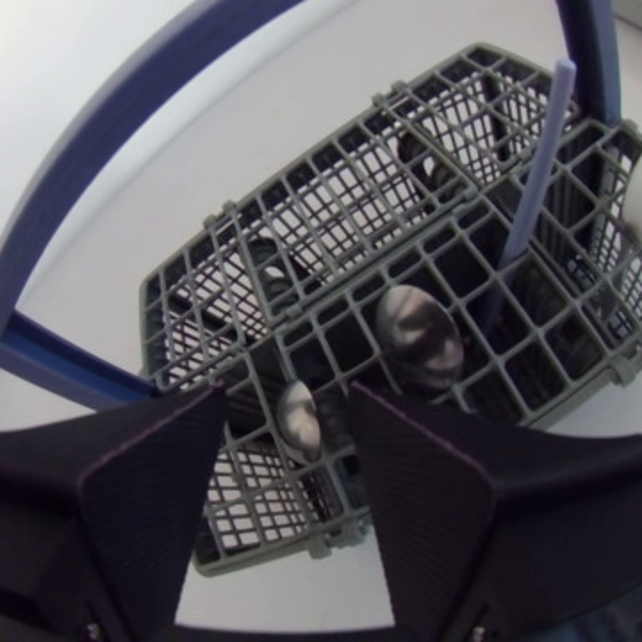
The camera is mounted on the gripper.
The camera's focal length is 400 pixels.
Question: the depth at the metal spoon at pixel (416,329)?
Answer: 9.9 centimeters

Question: Measured side to side, is the metal spoon at pixel (416,329) larger than 5 centimeters? True or false?
Answer: false

